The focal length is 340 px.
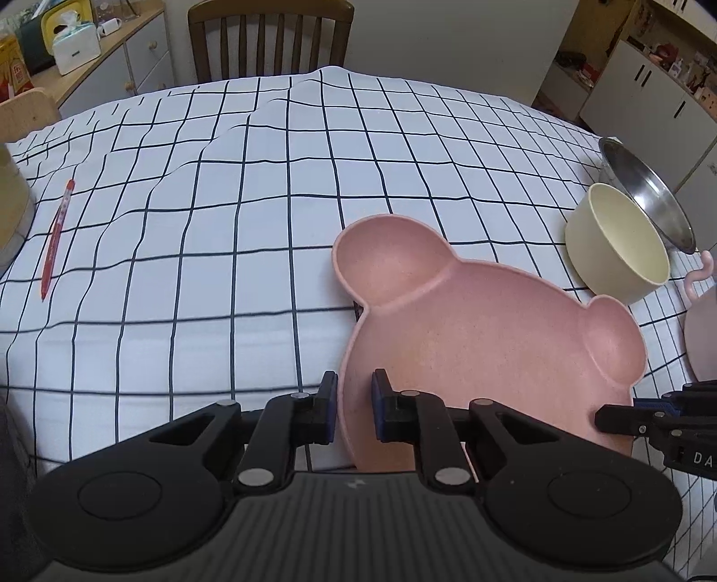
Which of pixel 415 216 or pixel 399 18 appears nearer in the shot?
pixel 415 216

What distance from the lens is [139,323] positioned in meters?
0.181

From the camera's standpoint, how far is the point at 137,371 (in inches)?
6.59

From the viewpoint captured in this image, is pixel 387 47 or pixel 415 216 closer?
pixel 415 216

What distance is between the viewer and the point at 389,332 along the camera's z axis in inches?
6.91

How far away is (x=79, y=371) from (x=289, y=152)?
23.8cm

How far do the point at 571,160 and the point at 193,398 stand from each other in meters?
0.487

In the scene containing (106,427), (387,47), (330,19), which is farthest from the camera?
(387,47)

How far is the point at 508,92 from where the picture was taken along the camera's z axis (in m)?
0.987

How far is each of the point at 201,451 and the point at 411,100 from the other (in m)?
0.404

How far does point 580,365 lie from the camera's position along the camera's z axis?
0.187 meters

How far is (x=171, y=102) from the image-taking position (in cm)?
29.3

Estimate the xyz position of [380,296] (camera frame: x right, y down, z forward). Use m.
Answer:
(0.014, -0.001, 0.184)

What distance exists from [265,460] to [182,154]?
0.941 feet

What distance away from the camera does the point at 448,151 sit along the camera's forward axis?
304 mm

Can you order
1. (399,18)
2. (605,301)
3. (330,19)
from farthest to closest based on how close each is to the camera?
(399,18), (330,19), (605,301)

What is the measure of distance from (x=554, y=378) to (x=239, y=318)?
0.202m

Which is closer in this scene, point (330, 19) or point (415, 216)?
point (415, 216)

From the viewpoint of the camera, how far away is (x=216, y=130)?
0.275m

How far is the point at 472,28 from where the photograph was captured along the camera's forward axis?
0.757 m

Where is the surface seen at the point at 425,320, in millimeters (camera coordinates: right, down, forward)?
(39, 12, 185)

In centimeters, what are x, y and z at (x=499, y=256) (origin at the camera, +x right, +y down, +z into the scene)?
(11.4, -3.3, 24.6)

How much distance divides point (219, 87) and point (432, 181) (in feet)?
0.893
